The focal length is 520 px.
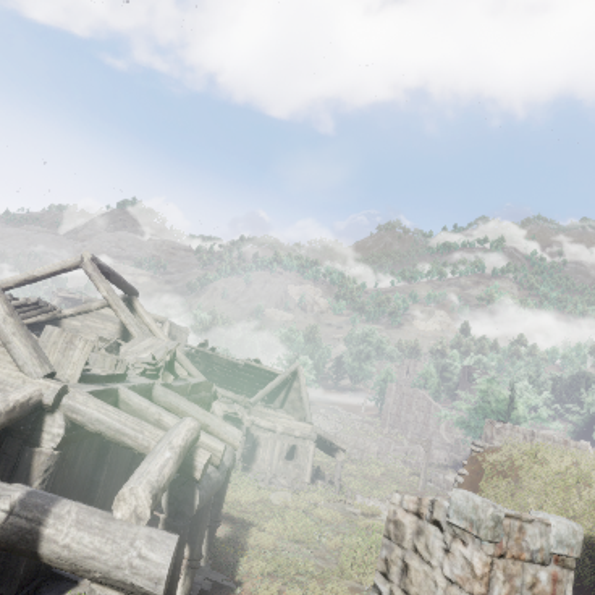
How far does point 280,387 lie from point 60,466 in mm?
29036

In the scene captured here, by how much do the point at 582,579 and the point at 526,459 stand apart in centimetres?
368

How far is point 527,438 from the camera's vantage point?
3310 cm

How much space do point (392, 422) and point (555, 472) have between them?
58.3 meters

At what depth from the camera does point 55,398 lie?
800 centimetres

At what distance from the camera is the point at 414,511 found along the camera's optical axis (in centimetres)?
569

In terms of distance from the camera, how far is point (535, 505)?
49.2ft

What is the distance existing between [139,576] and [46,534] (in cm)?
103

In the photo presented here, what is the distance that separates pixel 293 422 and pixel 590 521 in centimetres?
1882

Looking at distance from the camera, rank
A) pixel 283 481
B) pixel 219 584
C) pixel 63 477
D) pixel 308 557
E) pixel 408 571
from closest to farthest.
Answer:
pixel 408 571 → pixel 63 477 → pixel 219 584 → pixel 308 557 → pixel 283 481

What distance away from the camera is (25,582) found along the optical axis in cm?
830

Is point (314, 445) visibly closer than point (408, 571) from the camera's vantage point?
No

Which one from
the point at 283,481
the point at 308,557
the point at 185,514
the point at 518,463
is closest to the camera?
the point at 185,514

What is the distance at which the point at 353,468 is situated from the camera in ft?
134

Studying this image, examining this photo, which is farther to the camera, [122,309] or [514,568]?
[122,309]

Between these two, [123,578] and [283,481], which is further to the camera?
[283,481]

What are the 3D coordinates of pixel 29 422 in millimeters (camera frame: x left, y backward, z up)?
(3922, -7860, -1767)

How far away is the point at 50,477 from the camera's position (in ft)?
26.1

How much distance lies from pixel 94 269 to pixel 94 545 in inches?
535

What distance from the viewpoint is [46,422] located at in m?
8.03

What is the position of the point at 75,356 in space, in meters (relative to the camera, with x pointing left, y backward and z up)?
(3.83, -9.09, -0.95)

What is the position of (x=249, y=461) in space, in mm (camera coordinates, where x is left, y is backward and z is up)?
(2655, -29937, -8711)

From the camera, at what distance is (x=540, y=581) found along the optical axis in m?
5.24
